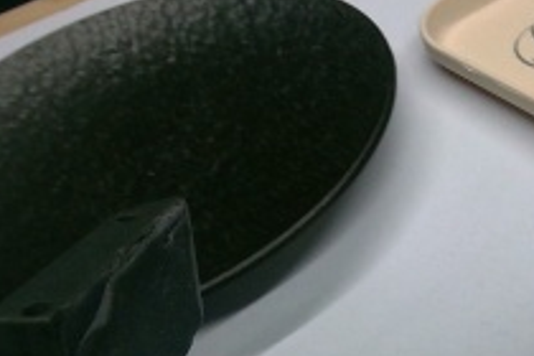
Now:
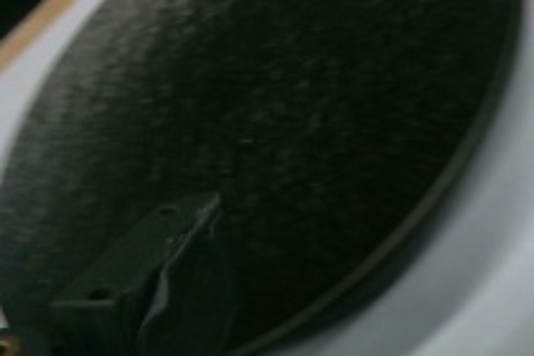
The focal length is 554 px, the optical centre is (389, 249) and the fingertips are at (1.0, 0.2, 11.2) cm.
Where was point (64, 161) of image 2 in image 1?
out of view
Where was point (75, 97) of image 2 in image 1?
out of view
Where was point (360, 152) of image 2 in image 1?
[249, 193]
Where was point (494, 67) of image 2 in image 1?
[364, 144]
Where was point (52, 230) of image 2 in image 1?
out of view
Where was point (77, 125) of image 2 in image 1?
out of view
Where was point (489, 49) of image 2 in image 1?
[361, 137]
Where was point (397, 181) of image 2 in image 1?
[276, 215]
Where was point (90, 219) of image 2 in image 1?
out of view
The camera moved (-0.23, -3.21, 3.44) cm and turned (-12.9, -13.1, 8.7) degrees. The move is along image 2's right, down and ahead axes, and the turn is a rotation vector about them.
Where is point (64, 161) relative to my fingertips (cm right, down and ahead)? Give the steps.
Same point in image 1: out of view, so can't triangulate
Depth ≈ 21.2 cm
Right of the camera = (x - centre x) · depth / focal length = (64 - 389) · 21.2 / 554 = -12.4 cm
Down from the camera = (y - centre y) · depth / focal length = (161 - 249) · 21.2 / 554 = -3.4 cm
From the fingertips = (right, down, depth) - fingertips = (-12.4, -3.4, 21.2) - (1.0, 0.2, 11.2) = (-13.4, -3.6, 10.0) cm
Between the fingers? no
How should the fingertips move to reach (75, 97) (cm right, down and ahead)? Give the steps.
Same point in image 1: out of view, so can't triangulate
Depth ≈ 22.6 cm
Right of the camera ≈ -13.0 cm
Down from the camera ≈ -6.3 cm
From the fingertips = (right, down, depth) - fingertips = (-13.0, -6.3, 22.6) - (1.0, 0.2, 11.2) = (-14.0, -6.5, 11.4) cm
Between the fingers? no
